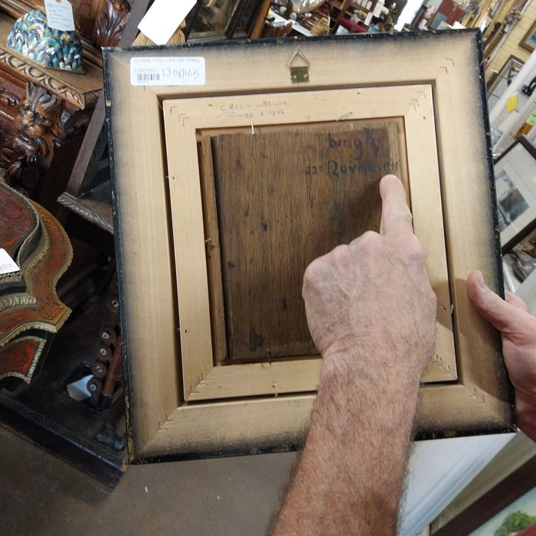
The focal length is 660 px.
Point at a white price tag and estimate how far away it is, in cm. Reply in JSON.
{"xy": [167, 71], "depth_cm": 59.2}
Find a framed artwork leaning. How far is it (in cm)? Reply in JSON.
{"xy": [285, 207], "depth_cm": 60.9}
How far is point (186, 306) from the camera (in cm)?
60.1
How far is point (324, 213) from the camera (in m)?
0.611
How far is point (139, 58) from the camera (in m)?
0.590
